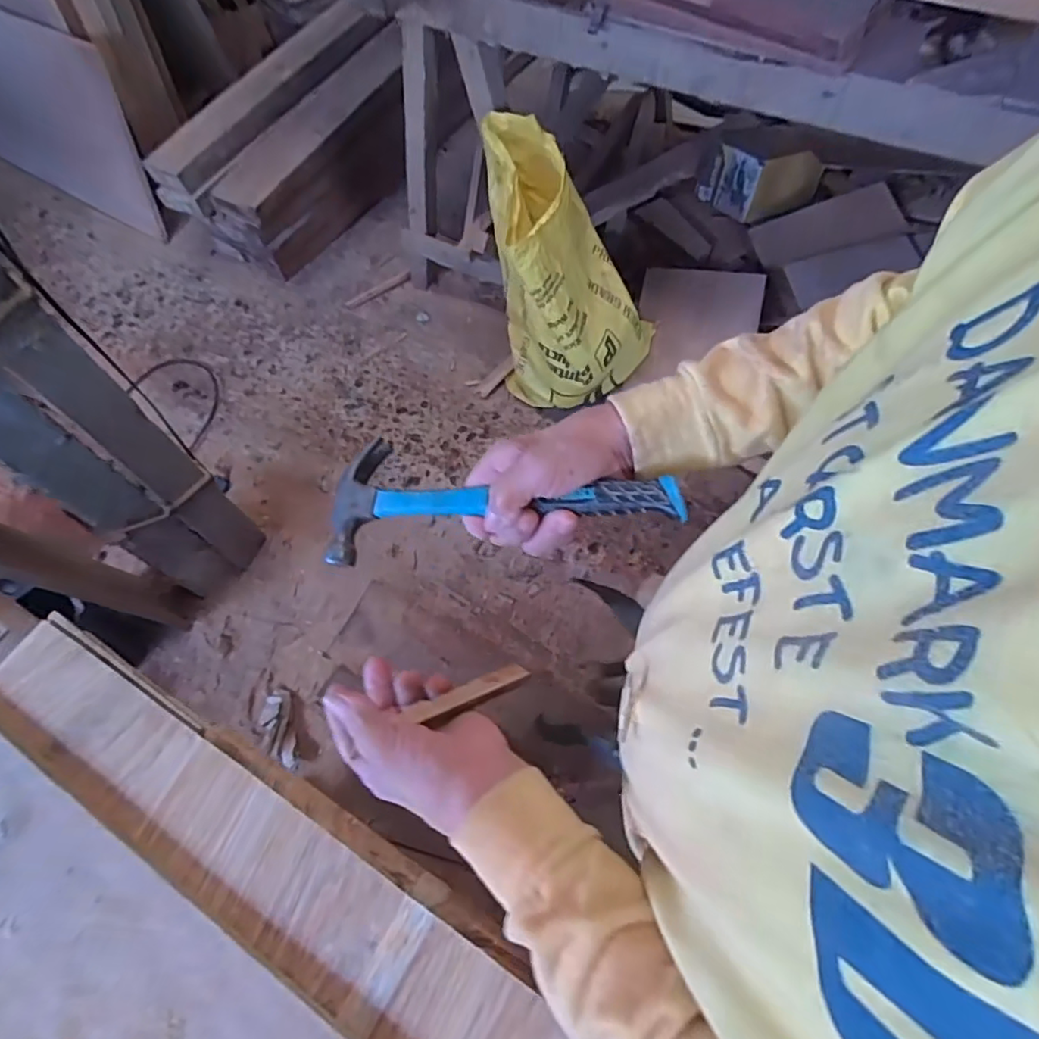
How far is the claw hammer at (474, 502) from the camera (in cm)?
43.4
